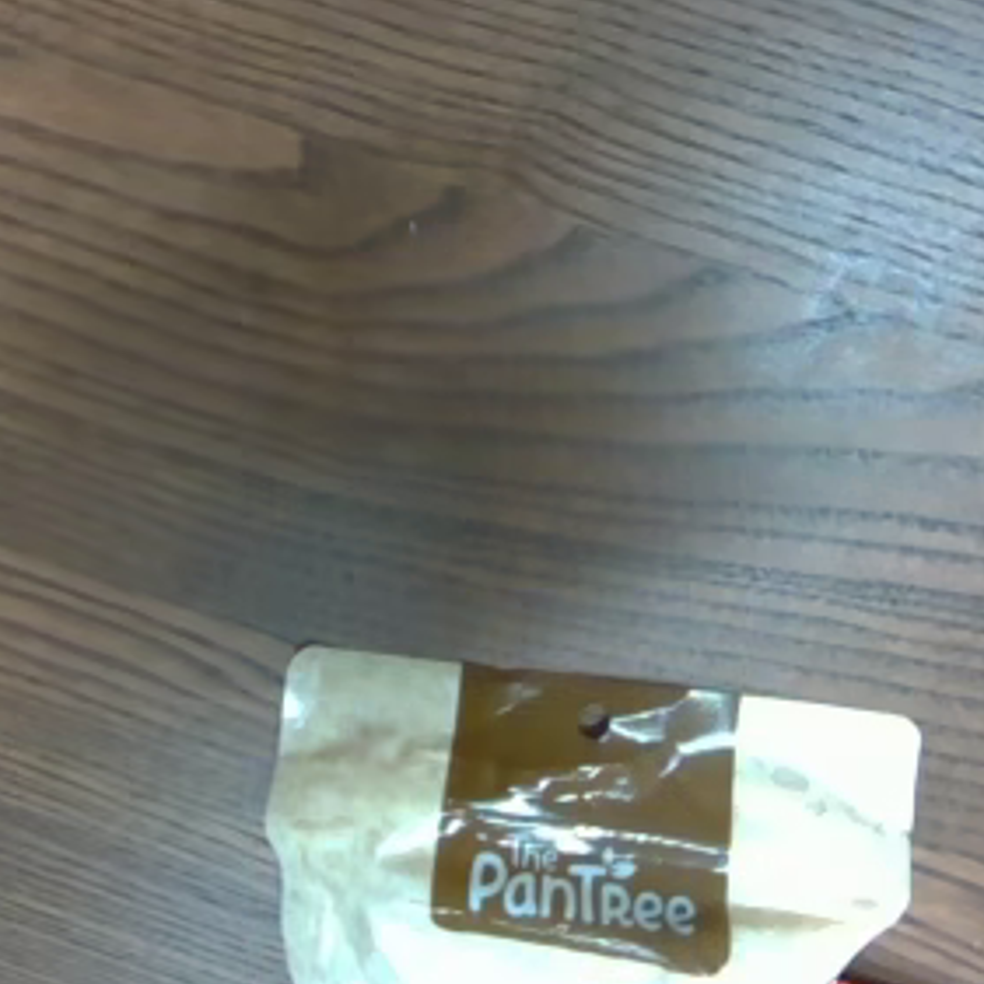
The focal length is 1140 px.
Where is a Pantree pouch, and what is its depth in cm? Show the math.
Pixel: (593, 856)
Edges: (278, 851), (898, 916)
Size in pixels = sqrt((898 - 278)^2 + (916 - 851)^2) = 623 px
Actual size: about 15.3 cm
Distance = focal length * actual size / size in pixels = 1140 * 15.3 / 623 = 28.0 cm
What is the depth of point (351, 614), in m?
0.29
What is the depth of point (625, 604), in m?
0.28
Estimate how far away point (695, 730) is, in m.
0.28
